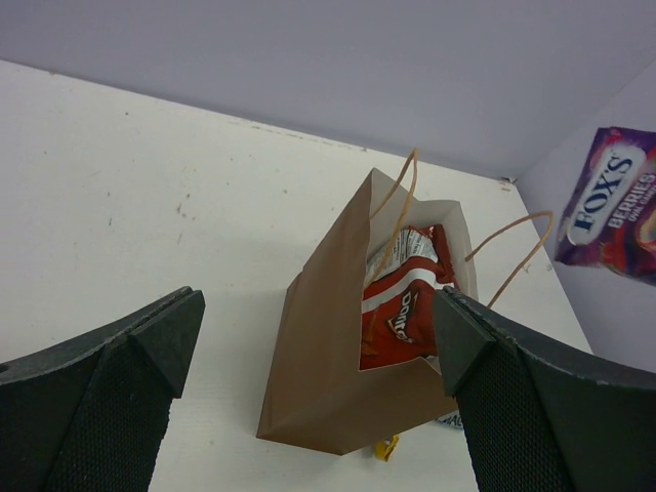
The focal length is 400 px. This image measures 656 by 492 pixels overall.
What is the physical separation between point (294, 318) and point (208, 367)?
127 mm

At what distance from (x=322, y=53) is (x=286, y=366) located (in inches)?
20.49

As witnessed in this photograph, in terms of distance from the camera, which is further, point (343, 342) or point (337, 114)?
point (337, 114)

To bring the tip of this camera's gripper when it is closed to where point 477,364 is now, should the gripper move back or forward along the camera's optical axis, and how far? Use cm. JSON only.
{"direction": "back", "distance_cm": 3.5}

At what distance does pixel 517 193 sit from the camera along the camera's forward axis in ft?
3.34

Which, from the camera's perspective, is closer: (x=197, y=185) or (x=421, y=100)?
(x=197, y=185)

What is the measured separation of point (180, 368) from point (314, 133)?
2.463 ft

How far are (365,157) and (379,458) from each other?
0.57m

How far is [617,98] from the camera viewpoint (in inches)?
33.54

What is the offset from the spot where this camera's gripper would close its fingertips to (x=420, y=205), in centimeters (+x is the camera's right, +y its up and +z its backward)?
(9.7, 6.9, -26.4)

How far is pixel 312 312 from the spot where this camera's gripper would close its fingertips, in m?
0.27

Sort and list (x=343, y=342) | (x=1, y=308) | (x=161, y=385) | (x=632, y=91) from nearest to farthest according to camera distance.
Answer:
(x=161, y=385) < (x=343, y=342) < (x=1, y=308) < (x=632, y=91)

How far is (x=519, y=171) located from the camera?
1038mm

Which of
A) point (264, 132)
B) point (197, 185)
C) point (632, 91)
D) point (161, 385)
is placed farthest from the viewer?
point (632, 91)

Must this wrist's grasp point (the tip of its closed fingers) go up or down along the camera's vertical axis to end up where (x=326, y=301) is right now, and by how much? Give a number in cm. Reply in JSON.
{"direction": "down", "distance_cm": 2.6}

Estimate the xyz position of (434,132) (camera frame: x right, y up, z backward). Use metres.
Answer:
(0.219, 0.256, -0.875)

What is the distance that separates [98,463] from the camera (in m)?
0.09

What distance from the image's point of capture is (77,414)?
3.05 inches

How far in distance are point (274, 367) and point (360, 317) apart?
9.24 inches

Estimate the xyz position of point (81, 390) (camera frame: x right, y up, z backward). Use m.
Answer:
(-0.050, -0.028, -0.078)

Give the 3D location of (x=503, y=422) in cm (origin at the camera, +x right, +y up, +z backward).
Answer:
(4.1, -4.2, -9.5)

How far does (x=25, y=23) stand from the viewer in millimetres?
571

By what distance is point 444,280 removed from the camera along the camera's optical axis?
1.245ft

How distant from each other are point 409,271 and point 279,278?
0.875ft

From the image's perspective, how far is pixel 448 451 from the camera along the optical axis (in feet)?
1.83

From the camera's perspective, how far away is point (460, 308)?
0.13 meters

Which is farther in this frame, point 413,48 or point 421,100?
point 421,100
